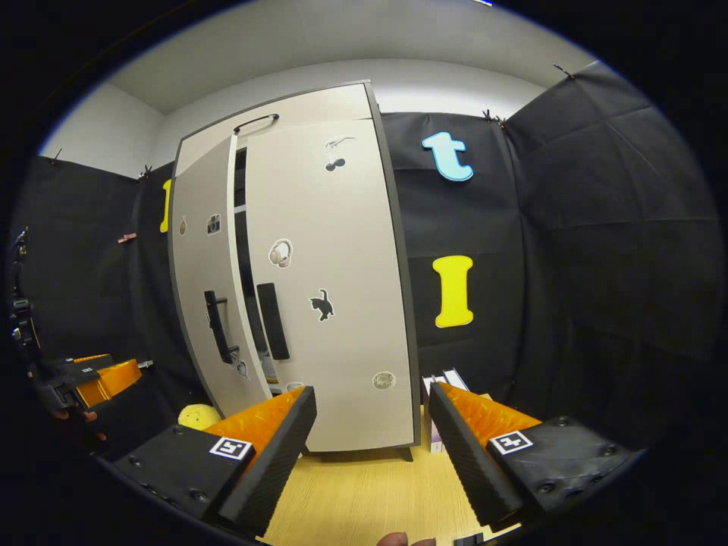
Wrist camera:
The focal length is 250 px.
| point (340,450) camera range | 443 millimeters |
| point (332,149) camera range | 404 millimeters |
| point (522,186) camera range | 841 millimeters |
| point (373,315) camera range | 421 millimeters |
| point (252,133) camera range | 409 millimeters |
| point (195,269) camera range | 390 millimeters |
